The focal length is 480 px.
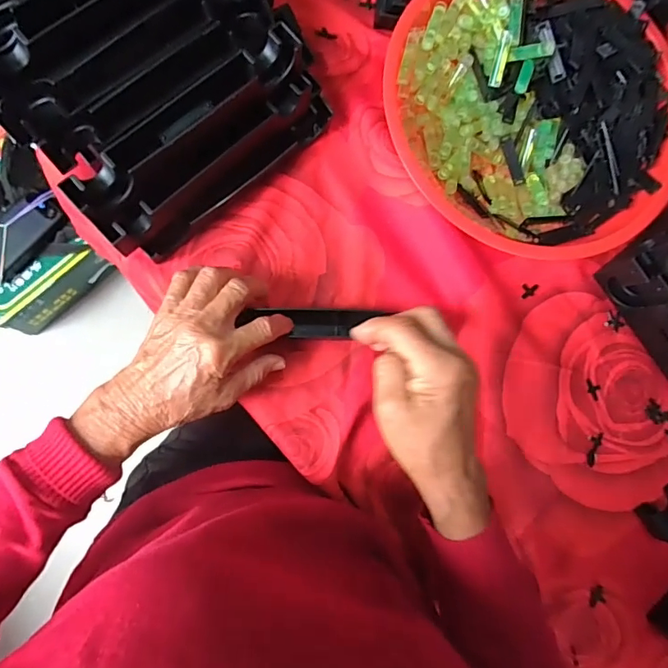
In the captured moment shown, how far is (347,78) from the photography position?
0.43m

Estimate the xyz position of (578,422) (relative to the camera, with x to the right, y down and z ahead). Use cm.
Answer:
(21.7, 7.9, 43.9)

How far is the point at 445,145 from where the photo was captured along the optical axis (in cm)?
41.4

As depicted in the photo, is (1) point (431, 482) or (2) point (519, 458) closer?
(1) point (431, 482)

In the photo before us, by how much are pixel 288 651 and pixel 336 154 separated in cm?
37.4

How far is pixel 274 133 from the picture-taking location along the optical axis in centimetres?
38.7

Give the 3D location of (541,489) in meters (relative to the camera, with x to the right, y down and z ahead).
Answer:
(0.186, 0.139, 0.440)

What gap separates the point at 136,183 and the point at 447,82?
26.8 cm

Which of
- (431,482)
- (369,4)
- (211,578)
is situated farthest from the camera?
(369,4)

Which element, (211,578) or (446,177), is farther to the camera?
(446,177)

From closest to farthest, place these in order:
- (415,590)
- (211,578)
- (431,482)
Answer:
(211,578) < (431,482) < (415,590)

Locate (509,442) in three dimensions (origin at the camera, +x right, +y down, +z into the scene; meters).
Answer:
(0.151, 0.093, 0.421)

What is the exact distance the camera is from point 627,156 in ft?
1.33

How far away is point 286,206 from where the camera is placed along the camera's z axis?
0.42 m

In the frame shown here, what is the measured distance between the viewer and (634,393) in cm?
45.7

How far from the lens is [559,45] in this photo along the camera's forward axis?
389 mm

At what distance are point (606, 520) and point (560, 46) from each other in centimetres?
40.6

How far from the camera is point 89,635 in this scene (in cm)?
20.3

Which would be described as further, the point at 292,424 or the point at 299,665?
the point at 292,424

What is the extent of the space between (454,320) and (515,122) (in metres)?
0.18

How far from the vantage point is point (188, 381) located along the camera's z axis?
31.5cm

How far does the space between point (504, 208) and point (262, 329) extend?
0.25 meters

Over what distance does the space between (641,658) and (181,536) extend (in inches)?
16.94
